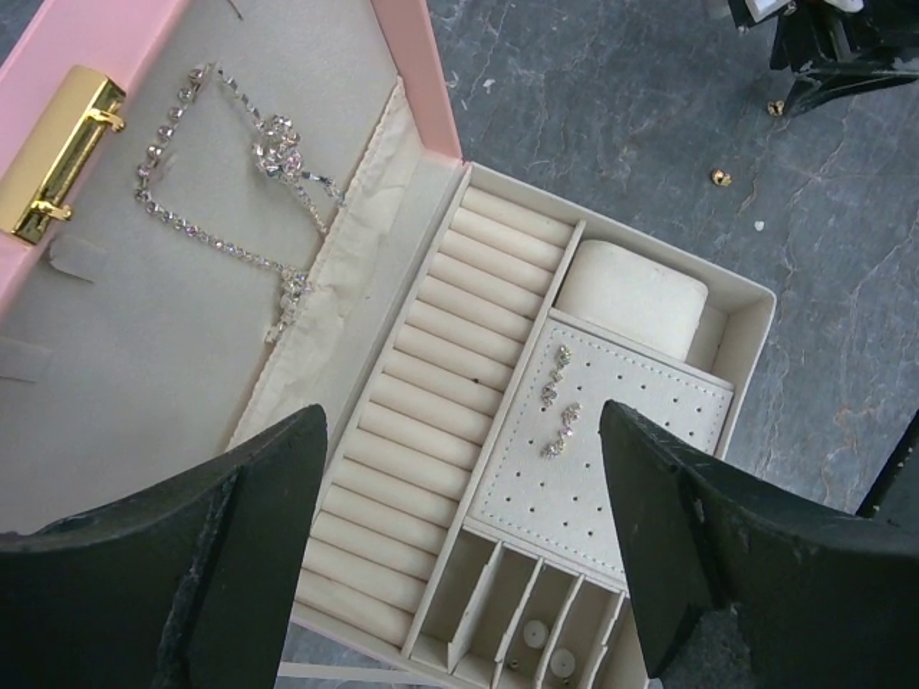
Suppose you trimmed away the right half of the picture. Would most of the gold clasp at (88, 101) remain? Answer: Yes
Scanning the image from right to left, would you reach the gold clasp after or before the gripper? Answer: After
